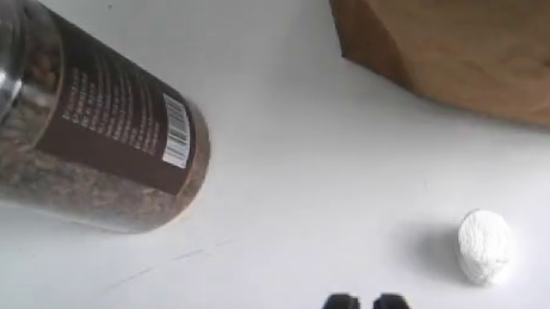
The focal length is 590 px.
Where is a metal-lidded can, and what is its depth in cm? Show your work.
Location: (84, 131)
Opposite edges: (9, 200), (107, 47)
Span in the image = √((107 - 9)² + (200 - 47)²) = 182 px
Physical span ≈ 6.6 cm
Depth = focal length · physical span / span in the image = 590 · 6.6 / 182 = 21.4 cm
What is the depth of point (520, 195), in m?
0.234
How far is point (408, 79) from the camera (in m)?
0.234
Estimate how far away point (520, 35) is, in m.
0.158
